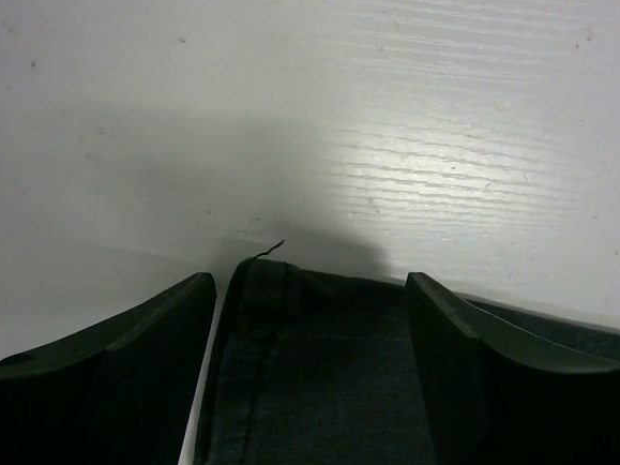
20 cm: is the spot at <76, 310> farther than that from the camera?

no

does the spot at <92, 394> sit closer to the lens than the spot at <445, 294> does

yes

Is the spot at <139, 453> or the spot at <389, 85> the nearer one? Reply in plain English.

The spot at <139, 453> is the nearer one.

